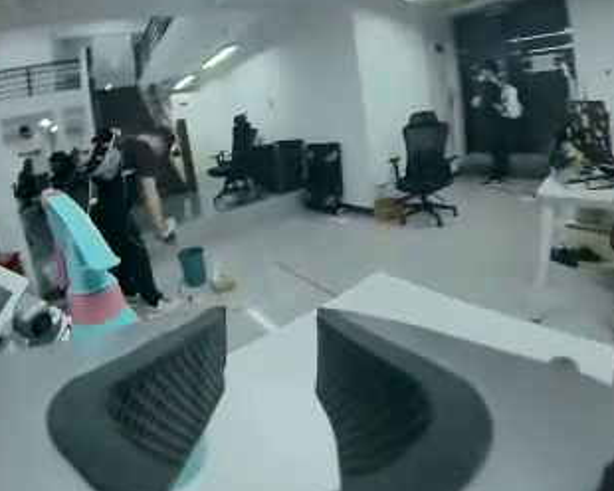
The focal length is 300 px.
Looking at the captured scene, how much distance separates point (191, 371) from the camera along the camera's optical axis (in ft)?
0.306

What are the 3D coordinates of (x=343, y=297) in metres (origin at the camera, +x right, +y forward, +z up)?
(0.099, 0.826, -0.143)

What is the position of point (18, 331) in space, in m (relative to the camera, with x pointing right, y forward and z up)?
(-0.181, 0.144, -0.068)

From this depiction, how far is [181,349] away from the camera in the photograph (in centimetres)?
8.7

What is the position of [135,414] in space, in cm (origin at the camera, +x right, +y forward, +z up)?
(-4.3, 7.0, -4.8)

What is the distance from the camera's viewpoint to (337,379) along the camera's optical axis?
0.107m

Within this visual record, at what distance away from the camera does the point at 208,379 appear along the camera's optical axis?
0.105 m

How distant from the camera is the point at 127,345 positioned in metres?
0.076

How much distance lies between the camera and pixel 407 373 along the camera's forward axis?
0.249 ft

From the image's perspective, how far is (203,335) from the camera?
0.319 ft

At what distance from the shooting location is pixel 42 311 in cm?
16.5

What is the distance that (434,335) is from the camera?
89 millimetres
